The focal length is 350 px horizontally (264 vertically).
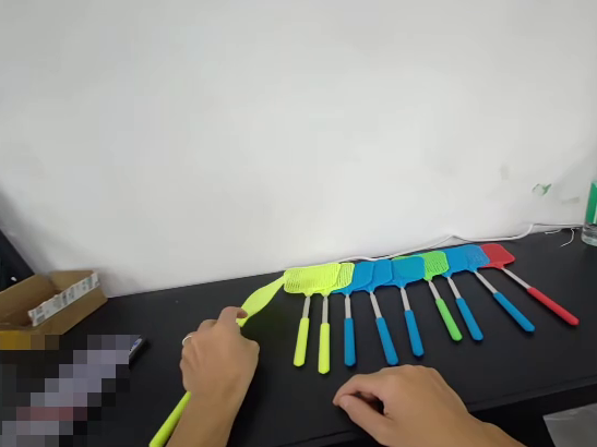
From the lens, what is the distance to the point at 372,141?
23.74 inches

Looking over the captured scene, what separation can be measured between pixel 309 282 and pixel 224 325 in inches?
7.92

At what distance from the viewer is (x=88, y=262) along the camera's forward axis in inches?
29.67

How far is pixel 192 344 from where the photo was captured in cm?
44.8

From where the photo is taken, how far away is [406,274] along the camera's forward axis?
594mm

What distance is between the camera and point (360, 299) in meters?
0.55

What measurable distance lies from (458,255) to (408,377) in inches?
14.84

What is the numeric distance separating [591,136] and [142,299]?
3.090 feet

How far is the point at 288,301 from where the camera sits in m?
0.59

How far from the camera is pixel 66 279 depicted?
2.505ft

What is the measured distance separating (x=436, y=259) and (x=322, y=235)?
22.7 centimetres

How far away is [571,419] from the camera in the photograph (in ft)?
2.88

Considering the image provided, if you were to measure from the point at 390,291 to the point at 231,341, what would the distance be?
0.822 ft

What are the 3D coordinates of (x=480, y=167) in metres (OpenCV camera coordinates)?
(0.349, -0.142, 0.603)

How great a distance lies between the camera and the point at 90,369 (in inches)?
20.73

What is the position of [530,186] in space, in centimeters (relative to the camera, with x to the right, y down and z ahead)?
(47.3, -9.9, 61.7)

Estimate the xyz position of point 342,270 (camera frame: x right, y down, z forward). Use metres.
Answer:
(0.087, 0.115, 0.655)
